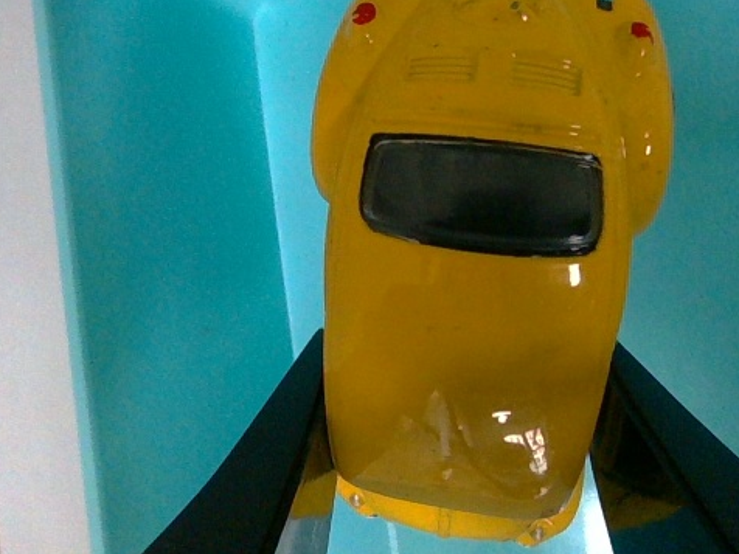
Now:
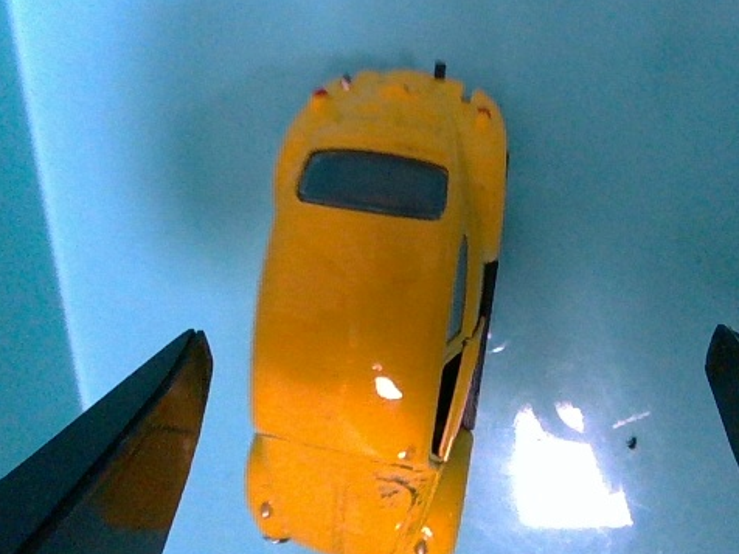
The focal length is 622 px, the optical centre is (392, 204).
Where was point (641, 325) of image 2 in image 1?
[670, 346]
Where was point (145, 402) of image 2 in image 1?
on the gripper
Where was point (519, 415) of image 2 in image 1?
hidden
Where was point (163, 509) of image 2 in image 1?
on the gripper
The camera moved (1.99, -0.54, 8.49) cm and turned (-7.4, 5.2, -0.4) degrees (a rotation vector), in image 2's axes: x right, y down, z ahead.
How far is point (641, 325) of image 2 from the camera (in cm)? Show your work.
In image 1: (670, 346)
Lens distortion: small
With the camera's turn undone = (670, 346) rotated by (7.4, -5.2, 0.4) degrees = (599, 262)
Shift in y = 262 - 325 = -63 px
Pixels from centre = 262 - 204 = 58 px
Depth = (focal length * move down - pixels from centre * move ahead) / shift = (622 * (-0.54) - 58 * 8.49) / (-63) = (-335.88 - 492.42) / (-63) = -828.3 / (-63) = 13.1 cm
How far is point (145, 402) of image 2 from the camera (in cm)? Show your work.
In image 1: it moves with the camera, so can't triangulate
Depth: about 7.8 cm
